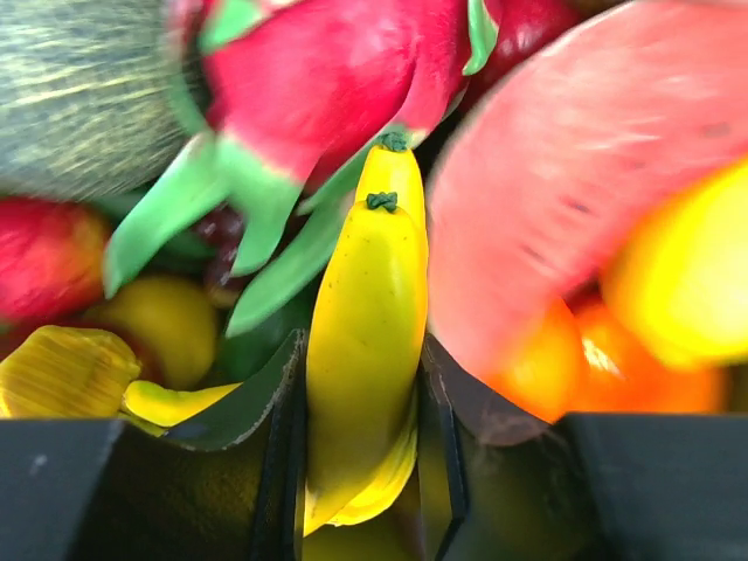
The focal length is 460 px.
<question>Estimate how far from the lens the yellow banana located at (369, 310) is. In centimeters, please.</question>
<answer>10.3 cm.</answer>
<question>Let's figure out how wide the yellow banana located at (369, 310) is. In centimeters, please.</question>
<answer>2.6 cm.</answer>
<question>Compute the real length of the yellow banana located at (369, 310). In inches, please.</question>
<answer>4.0 in.</answer>
